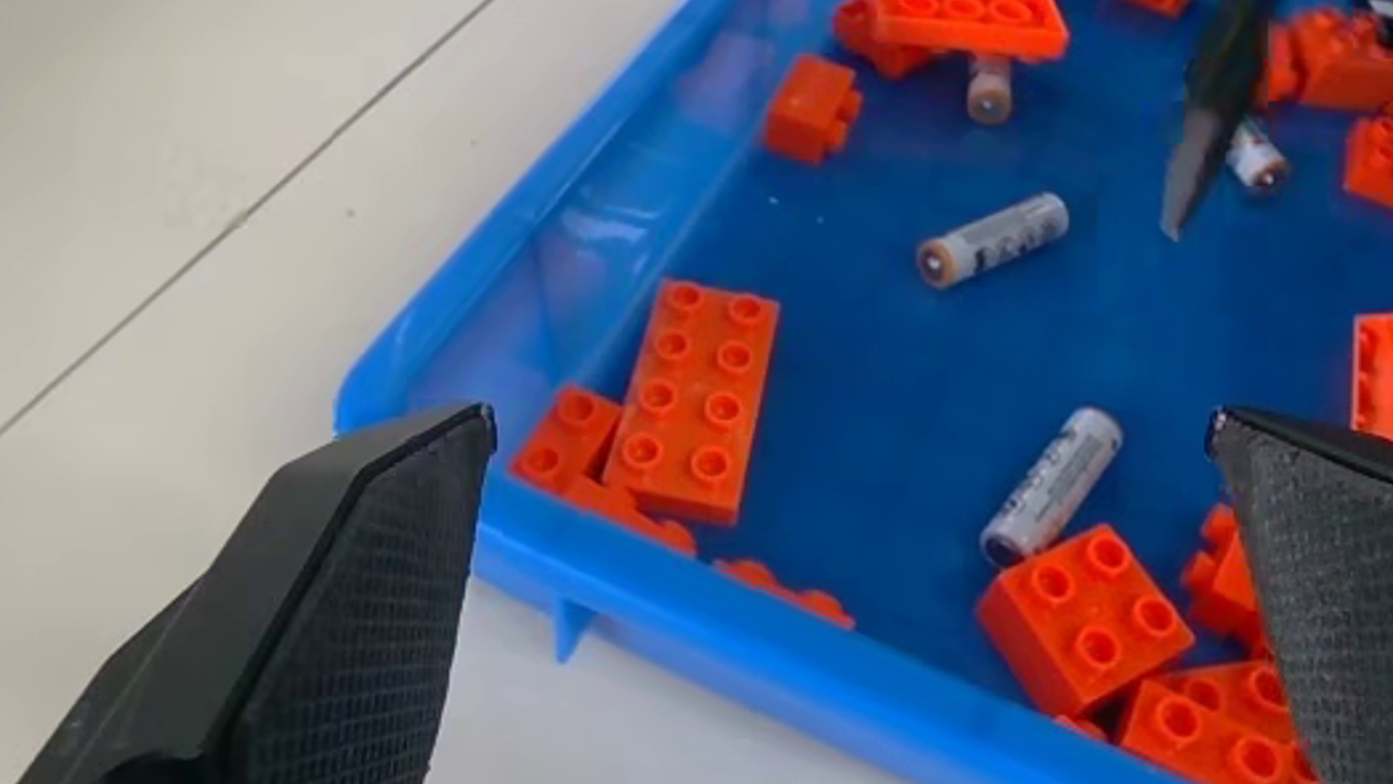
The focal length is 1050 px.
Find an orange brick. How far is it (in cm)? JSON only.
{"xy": [1096, 615], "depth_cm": 20.8}
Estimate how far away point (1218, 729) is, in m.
0.195
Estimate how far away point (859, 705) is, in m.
0.156
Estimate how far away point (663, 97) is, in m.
0.241
